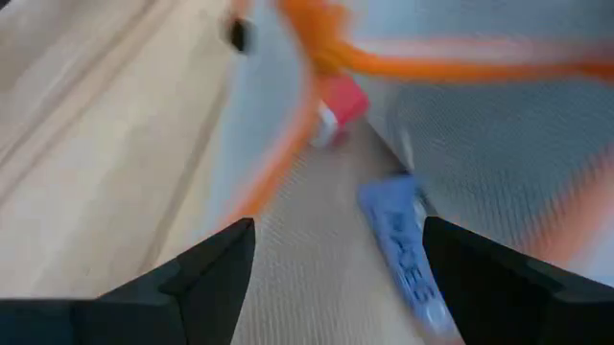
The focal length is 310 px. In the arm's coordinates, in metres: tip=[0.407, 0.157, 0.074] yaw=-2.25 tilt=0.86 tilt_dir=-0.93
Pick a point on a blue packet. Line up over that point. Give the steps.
Blue packet: at (403, 250)
Where the gripper would land: (287, 266)
Offset right in the picture: about 0.074 m
Offset up in the picture: about 0.013 m
Picture right, in the arm's axes = (cos(yaw), sin(yaw)) = (cos(-2.25), sin(-2.25)) = (-0.628, -0.778)
Picture up, in the arm's axes = (-sin(yaw), cos(yaw)) = (0.778, -0.628)
Move = offset right * picture right + offset up * picture up = 0.074 * (-0.628, -0.778) + 0.013 * (0.778, -0.628) = (-0.036, -0.066) m
New position = tip + move = (0.407, 0.157) + (-0.036, -0.066) = (0.371, 0.091) m
Distance to move = sqrt((-0.036)^2 + (-0.066)^2) = 0.075 m
Lined up before the move (within 0.02 m)? 0.075 >= 0.02, so no
